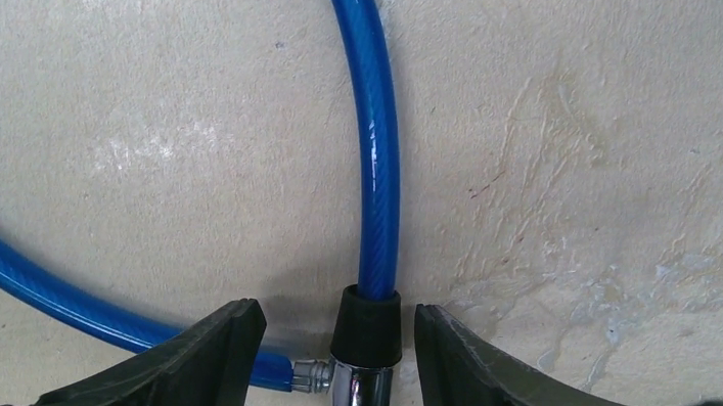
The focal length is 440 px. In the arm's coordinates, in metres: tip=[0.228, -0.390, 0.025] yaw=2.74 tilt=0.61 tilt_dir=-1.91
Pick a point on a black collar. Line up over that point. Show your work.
Black collar: at (371, 323)
Where the gripper would land: (334, 312)
Error right in the picture ≈ 0.013 m
Error up in the picture ≈ 0.001 m
Picture right, in the arm's axes = (cos(yaw), sin(yaw)) = (cos(2.74), sin(2.74)) = (-0.920, 0.391)
Picture up, in the arm's axes = (-sin(yaw), cos(yaw)) = (-0.391, -0.920)
Move = error right · picture right + error up · picture up = 0.013 · (-0.920, 0.391) + 0.001 · (-0.391, -0.920) = (-0.012, 0.004) m
Goal = tip + move = (0.228, -0.390) + (-0.012, 0.004) = (0.216, -0.386) m
Distance to move = √((-0.012)² + 0.004²) = 0.013 m
Lined up before the move (within 0.02 m)? 0.013 < 0.02, so yes
